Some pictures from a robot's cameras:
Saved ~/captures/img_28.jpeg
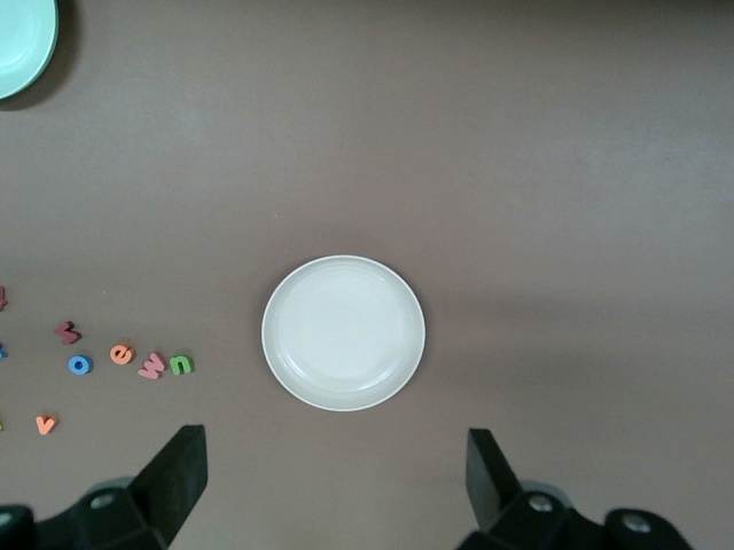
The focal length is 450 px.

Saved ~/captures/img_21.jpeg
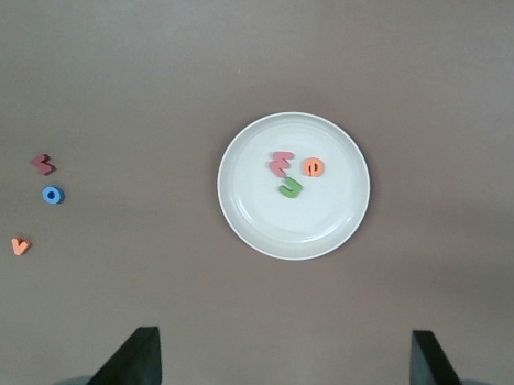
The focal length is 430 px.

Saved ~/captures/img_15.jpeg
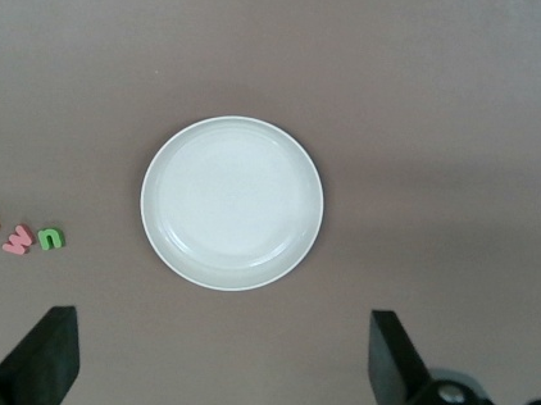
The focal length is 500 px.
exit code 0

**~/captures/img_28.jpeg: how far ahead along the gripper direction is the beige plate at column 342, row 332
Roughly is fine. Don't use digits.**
three hundred ninety-five millimetres

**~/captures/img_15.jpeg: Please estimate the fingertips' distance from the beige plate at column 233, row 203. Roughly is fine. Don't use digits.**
three hundred ninety-nine millimetres

